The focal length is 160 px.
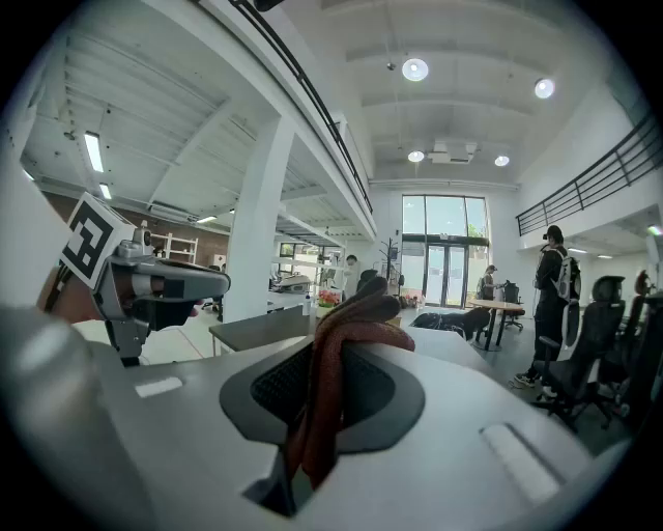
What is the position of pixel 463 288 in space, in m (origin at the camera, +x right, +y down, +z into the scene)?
(4.818, 1.067, 4.594)

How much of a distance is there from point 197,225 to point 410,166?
26.952 feet

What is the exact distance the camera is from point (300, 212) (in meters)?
4.296

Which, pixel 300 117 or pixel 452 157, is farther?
pixel 452 157

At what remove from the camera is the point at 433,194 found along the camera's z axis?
17.122 ft

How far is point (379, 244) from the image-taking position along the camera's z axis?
5.687m

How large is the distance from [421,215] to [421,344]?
6005mm

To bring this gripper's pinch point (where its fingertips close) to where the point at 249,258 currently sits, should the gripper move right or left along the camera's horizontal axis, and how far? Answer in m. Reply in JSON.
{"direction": "left", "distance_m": 0.543}

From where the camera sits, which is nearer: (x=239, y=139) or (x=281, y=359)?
(x=281, y=359)

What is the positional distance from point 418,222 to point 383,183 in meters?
2.023

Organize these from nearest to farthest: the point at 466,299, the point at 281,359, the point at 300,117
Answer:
1. the point at 281,359
2. the point at 300,117
3. the point at 466,299

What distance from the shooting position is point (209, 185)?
284.1 cm

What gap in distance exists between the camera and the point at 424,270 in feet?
17.139

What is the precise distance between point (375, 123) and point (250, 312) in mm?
5591

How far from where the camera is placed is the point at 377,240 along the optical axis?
572.8 centimetres

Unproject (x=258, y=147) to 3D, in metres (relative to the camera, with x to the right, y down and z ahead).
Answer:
(-0.604, -0.938, 1.082)

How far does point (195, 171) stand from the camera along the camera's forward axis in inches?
89.06

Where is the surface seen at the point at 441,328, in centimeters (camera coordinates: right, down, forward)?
(104.3, 64.5, 121.0)

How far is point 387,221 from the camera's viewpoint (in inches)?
223.19

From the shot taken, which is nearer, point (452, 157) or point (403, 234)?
point (452, 157)

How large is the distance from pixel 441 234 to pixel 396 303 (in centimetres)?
651.4

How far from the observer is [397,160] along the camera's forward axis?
5139 millimetres

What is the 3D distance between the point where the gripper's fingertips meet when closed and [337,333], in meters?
0.020

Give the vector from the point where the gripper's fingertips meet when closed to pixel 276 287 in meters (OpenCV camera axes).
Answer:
(-0.692, 0.313, 1.827)

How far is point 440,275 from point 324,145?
563.3 centimetres

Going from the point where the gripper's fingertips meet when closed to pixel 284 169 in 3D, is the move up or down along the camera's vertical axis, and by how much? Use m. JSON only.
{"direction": "up", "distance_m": 0.807}

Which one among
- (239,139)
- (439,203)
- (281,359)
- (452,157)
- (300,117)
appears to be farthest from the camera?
(439,203)
